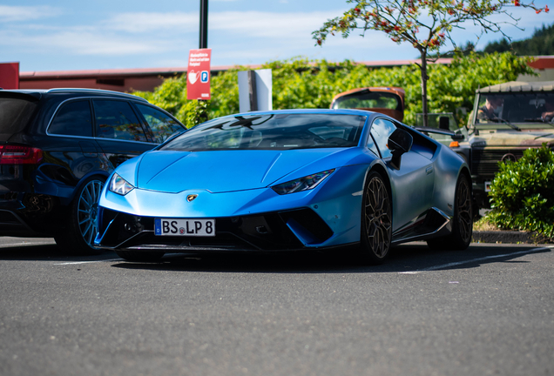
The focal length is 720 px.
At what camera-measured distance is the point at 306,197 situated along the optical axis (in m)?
4.81

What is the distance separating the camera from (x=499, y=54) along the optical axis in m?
21.5

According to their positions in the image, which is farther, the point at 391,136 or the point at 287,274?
the point at 391,136

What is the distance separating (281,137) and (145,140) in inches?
88.0

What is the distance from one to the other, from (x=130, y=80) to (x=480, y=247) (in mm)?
24670

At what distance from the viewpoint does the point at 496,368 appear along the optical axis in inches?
102

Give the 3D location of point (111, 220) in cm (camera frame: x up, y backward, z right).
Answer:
(-23, -514, -117)

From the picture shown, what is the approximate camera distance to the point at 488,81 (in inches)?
815

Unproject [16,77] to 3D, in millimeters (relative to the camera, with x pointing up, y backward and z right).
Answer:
(2442, -16031, -5781)

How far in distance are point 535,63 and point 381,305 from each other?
71.7ft

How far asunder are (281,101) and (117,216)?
652 inches

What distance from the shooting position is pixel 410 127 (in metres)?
7.11

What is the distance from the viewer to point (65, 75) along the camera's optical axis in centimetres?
3006

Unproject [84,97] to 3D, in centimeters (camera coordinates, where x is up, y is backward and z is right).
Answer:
(87, -697, -185)

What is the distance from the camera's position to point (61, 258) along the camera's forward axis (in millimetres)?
6152

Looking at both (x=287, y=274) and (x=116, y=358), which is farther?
(x=287, y=274)

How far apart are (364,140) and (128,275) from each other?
2.08 m

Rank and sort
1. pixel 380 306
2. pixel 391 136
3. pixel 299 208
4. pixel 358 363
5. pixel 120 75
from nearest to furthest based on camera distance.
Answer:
pixel 358 363 → pixel 380 306 → pixel 299 208 → pixel 391 136 → pixel 120 75

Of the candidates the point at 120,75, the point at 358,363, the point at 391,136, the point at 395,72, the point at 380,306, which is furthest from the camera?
the point at 120,75

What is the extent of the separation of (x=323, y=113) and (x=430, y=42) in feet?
23.4

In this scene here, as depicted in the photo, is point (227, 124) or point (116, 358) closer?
point (116, 358)

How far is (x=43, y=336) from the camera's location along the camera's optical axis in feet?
10.1

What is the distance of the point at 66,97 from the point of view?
673 centimetres
